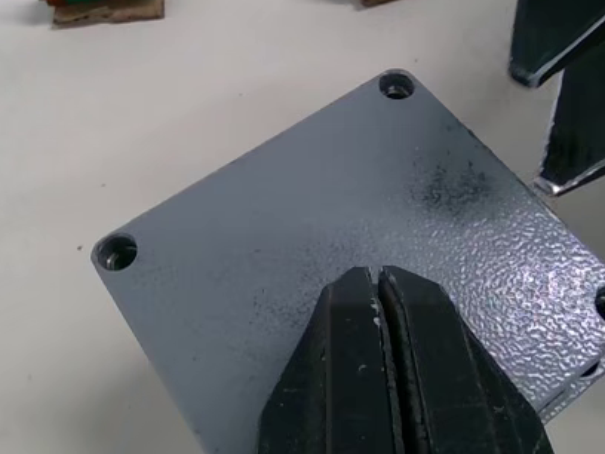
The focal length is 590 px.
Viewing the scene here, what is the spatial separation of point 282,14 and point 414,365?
182mm

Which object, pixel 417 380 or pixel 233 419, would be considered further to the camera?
pixel 233 419

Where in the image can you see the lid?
[365,263]

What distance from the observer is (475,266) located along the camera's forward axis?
10.6cm

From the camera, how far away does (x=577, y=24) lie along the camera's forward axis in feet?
0.316

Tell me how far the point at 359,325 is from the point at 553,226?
0.055m

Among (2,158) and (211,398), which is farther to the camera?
(2,158)

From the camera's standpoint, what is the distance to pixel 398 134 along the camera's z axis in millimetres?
124

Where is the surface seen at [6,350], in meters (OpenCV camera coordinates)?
(-0.080, 0.034, 0.159)

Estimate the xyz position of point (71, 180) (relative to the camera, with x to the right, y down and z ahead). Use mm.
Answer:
(-73, -15, 187)

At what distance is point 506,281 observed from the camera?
104mm

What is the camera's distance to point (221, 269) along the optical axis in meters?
0.112

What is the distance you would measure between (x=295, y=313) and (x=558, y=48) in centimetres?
6.6

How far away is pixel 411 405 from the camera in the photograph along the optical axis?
0.064 m

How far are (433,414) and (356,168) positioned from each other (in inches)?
2.66

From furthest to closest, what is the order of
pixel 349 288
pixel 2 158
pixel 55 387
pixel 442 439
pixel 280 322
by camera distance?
pixel 2 158
pixel 55 387
pixel 280 322
pixel 349 288
pixel 442 439

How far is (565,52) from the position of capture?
10.0 cm

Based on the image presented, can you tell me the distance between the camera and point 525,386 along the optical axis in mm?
94
